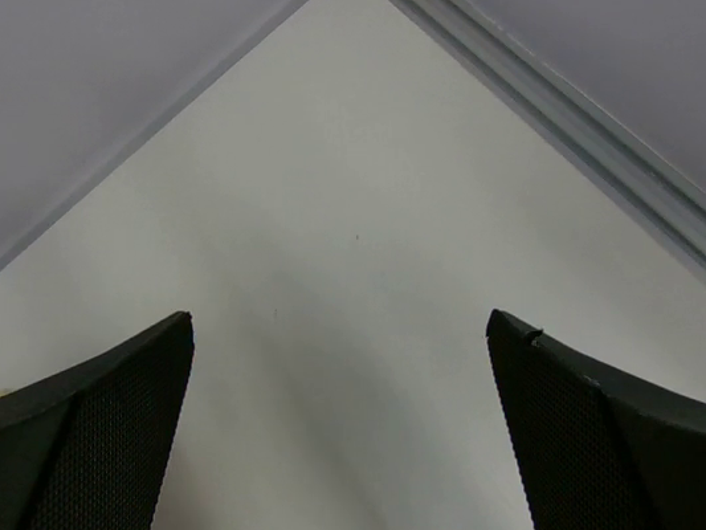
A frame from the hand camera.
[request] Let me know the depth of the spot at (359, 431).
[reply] 0.432 m
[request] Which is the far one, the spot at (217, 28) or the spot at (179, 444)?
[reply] the spot at (217, 28)
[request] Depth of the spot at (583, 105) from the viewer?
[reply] 0.464 m
